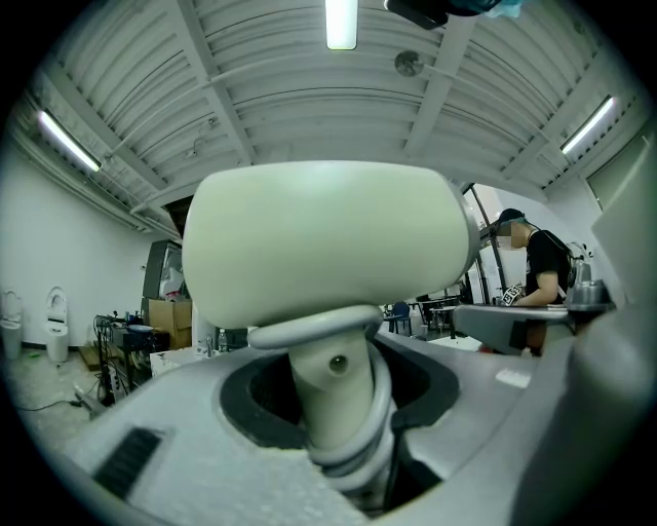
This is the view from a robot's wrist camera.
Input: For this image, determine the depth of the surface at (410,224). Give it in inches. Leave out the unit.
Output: 2.5
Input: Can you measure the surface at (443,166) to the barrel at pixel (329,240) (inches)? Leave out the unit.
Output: 96.9
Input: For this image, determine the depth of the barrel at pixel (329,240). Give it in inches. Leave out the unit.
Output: 2.3
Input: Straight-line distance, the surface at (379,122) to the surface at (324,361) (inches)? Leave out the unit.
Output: 80.3
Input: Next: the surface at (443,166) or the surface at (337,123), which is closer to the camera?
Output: surface at (337,123)
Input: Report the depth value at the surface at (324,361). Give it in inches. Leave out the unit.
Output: 2.5
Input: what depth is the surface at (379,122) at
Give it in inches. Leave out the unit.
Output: 51.1
